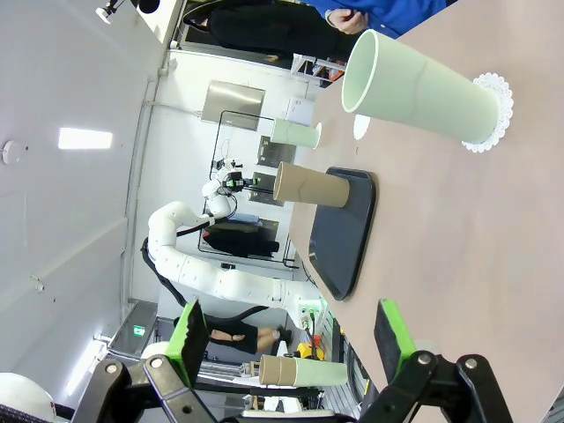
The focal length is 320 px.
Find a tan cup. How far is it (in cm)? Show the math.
Position in the image: (298, 184)
Edge pixels: (310, 203), (313, 170)
Span in the image = sqrt((313 - 310)^2 + (203 - 170)^2) = 33 px
Physical span: about 7.0 cm
Distance from the camera = focal length * physical span / span in the image = 320 * 7.0 / 33 = 67.9 cm
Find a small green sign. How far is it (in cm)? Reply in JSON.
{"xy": [137, 330], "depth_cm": 437.4}
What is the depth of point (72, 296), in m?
2.614
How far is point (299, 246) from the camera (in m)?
1.097
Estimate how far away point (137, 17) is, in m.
2.727
